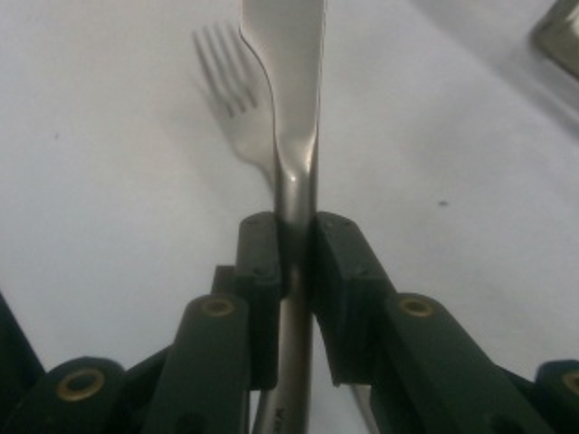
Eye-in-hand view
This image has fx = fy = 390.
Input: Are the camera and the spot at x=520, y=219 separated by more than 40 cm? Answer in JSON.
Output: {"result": false}
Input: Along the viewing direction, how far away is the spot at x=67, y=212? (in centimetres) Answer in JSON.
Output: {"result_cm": 17.8}
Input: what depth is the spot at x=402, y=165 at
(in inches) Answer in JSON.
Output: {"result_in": 7.1}
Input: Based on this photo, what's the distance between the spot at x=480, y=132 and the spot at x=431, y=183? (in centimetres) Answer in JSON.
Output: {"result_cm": 3.3}
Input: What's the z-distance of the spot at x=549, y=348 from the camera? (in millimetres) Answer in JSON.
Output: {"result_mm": 163}
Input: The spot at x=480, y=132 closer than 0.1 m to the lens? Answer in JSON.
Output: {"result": false}
